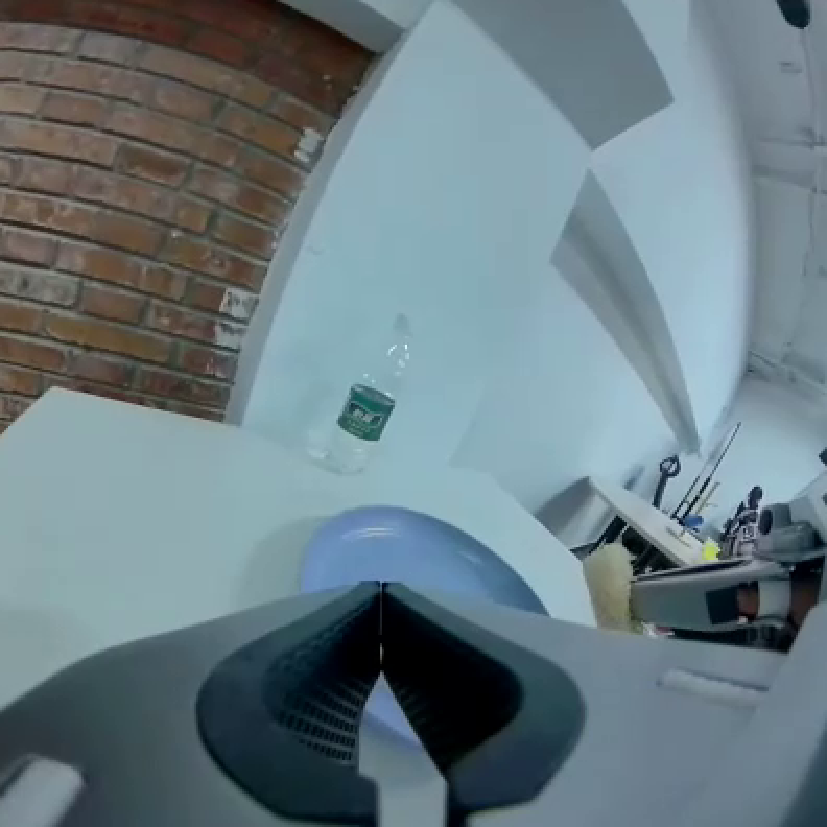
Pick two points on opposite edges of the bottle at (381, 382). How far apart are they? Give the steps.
Real size ~ 21.0 cm
Edges: (337, 470), (409, 327)
Size in the image = sqrt((409 - 337)**2 + (470 - 327)**2) = 160 px
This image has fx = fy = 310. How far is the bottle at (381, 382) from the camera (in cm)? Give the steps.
Depth = focal length * real size / size in the image = 310 * 21.0 / 160 = 40.7 cm
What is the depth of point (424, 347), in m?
0.488
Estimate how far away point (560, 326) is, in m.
0.887
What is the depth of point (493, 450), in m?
1.039
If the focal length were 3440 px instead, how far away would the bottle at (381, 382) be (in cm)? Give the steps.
Depth = focal length * real size / size in the image = 3440 * 21.0 / 160 = 451.5 cm
